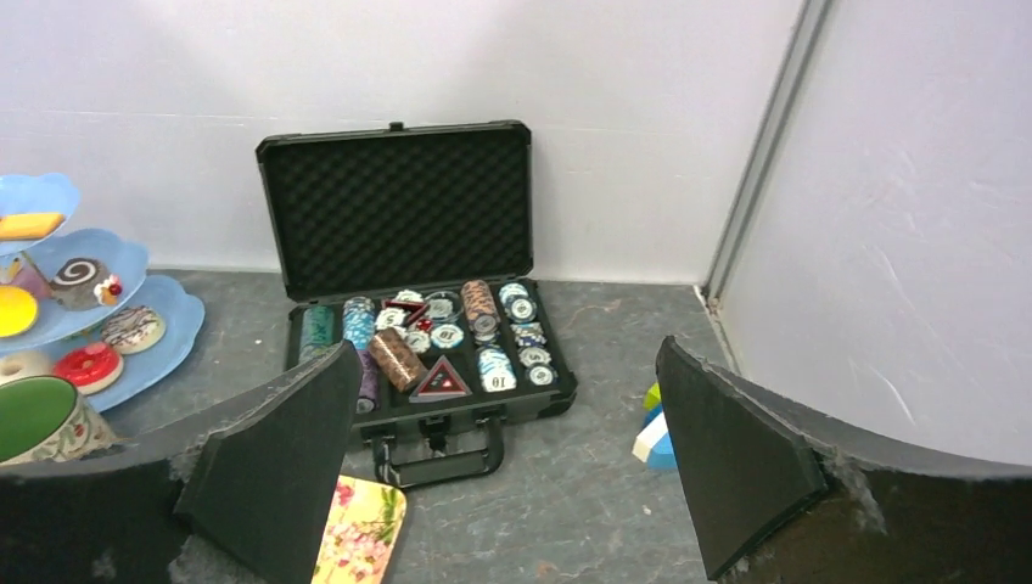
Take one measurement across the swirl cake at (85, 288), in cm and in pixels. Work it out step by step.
True size ≈ 6.1 cm
Opposite edges: (85, 258), (85, 309)
Size in pixels = 309 - 258 = 51 px
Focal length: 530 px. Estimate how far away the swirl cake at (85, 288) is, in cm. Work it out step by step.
Depth = focal length · true size / size in pixels = 530 · 6.1 / 51 = 63.4 cm
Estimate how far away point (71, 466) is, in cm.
6.2
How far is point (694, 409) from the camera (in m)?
0.119
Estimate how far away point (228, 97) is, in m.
0.682
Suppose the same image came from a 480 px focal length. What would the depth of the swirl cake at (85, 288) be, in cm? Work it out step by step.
Depth = focal length · true size / size in pixels = 480 · 6.1 / 51 = 57.4 cm
